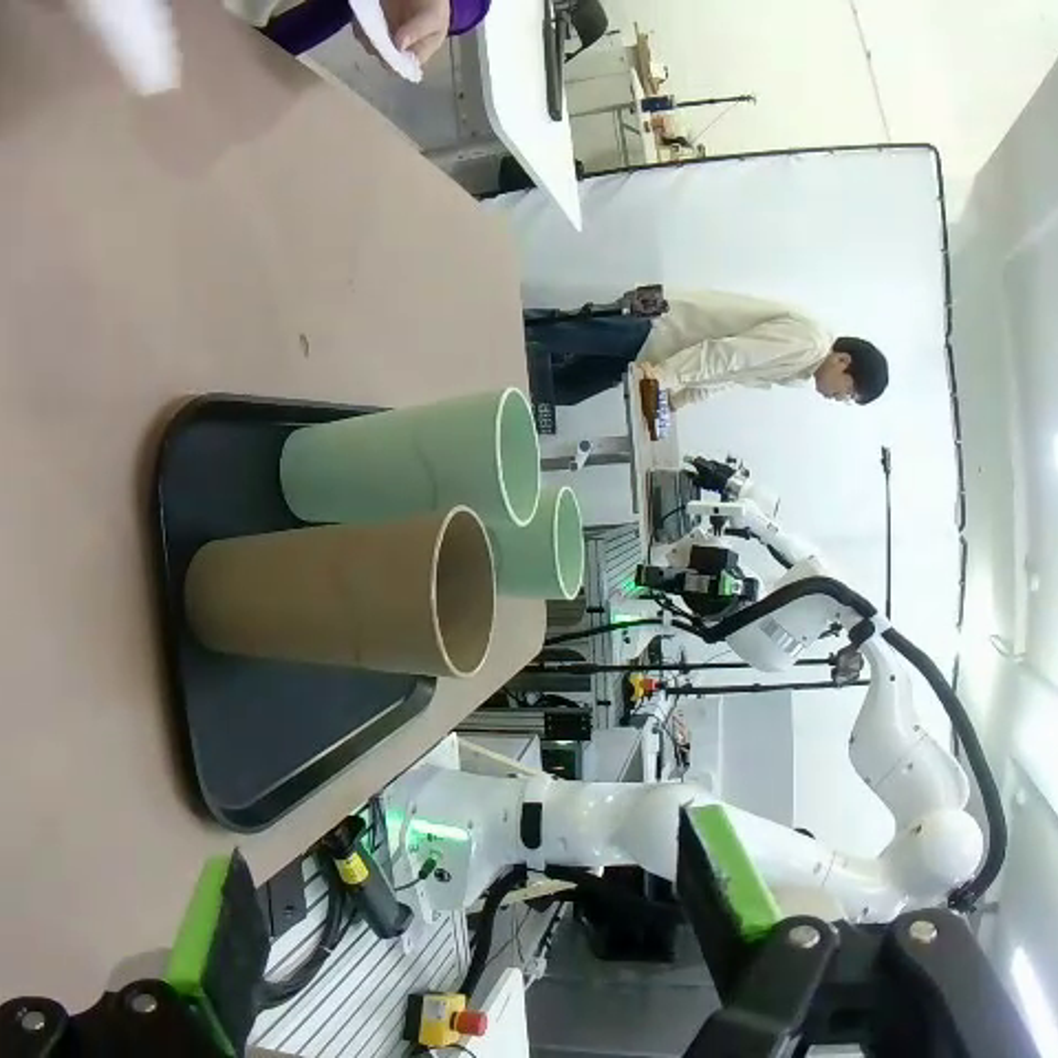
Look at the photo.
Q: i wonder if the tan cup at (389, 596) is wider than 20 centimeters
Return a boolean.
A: False
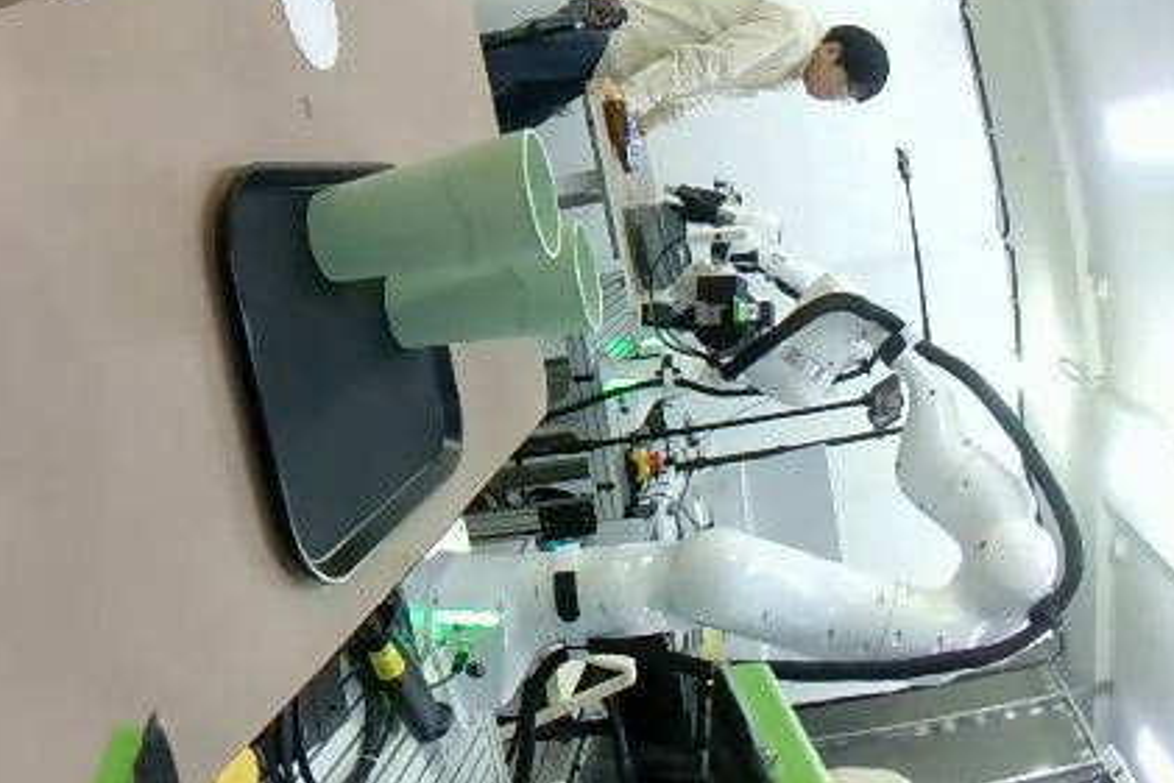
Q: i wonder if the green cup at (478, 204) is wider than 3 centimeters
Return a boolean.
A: True
